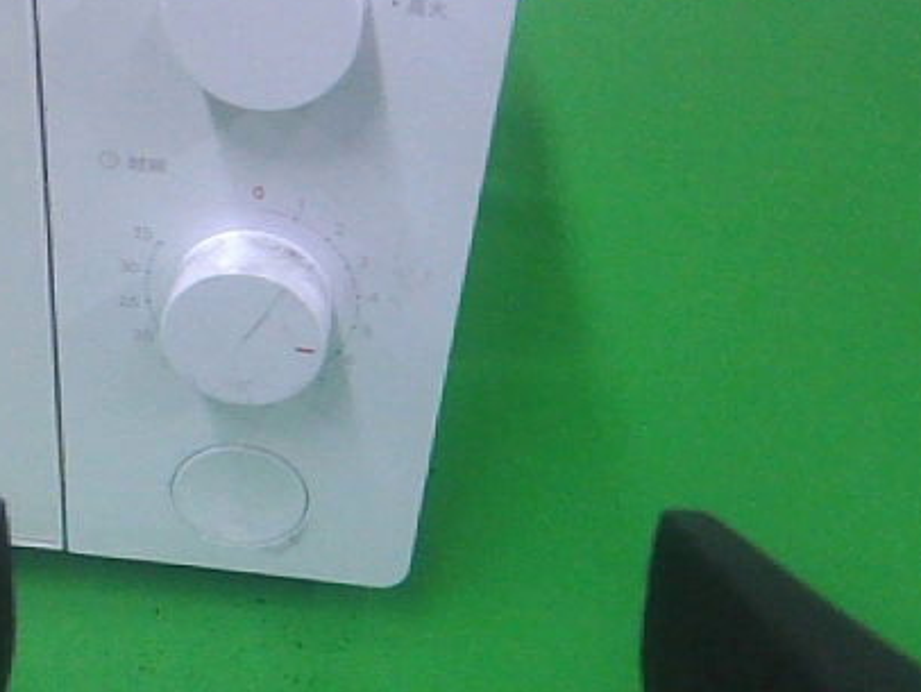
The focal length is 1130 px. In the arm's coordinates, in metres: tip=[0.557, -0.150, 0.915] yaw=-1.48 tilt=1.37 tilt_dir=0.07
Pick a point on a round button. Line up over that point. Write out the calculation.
Round button: at (241, 495)
Where the gripper would land: below the image
Gap right in the image ~ -0.009 m
Gap up in the image ~ 0.131 m
Image right, in the arm's axes = (cos(yaw), sin(yaw)) = (cos(-1.48), sin(-1.48)) = (0.091, -0.996)
Image up, in the arm's axes = (-sin(yaw), cos(yaw)) = (0.996, 0.091)
Move = gap right * image right + gap up * image up = -0.009 * (0.091, -0.996) + 0.131 * (0.996, 0.091) = (0.130, 0.021) m
New position = tip + move = (0.557, -0.150) + (0.130, 0.021) = (0.687, -0.129) m
Length of the move = sqrt(0.130**2 + 0.021**2) = 0.132 m
Lined up before the move (within 0.02 m)? 0.132 >= 0.02, so no
